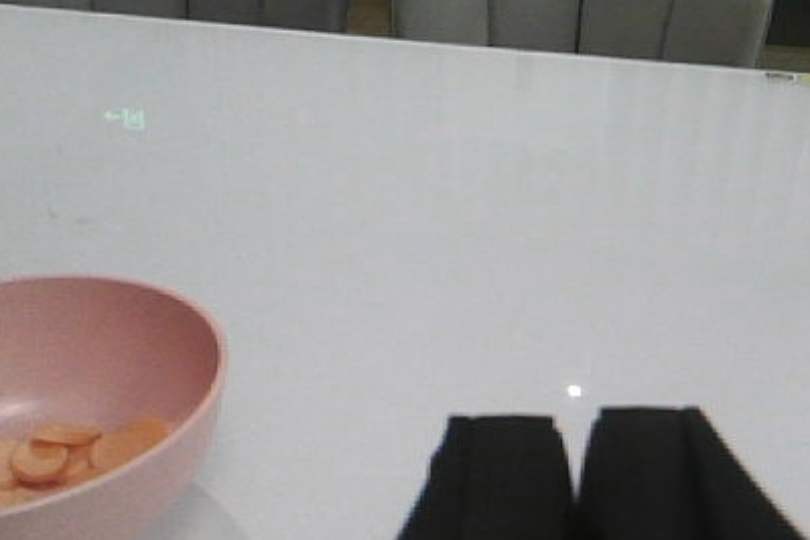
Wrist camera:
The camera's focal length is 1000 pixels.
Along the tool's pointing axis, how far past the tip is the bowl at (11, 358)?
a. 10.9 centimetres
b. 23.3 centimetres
b
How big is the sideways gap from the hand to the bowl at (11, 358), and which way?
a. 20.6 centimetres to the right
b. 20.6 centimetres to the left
b
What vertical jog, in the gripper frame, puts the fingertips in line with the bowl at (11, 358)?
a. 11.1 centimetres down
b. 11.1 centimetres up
a
